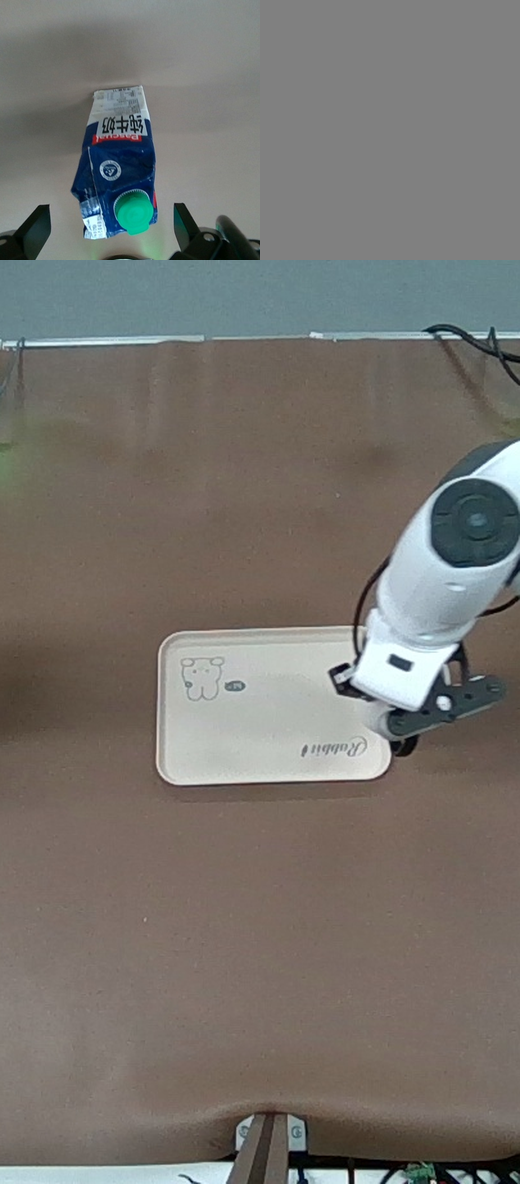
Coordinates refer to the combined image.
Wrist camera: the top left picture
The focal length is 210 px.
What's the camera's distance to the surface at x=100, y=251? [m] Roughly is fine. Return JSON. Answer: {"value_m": 0.55}
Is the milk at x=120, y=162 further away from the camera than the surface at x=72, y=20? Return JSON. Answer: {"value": false}
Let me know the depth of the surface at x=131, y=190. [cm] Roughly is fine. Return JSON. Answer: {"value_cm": 17}
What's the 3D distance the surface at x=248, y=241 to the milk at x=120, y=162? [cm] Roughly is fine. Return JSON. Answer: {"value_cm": 10}
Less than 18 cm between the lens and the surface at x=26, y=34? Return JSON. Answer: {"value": false}
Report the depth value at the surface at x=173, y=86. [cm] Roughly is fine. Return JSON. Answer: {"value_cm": 33}
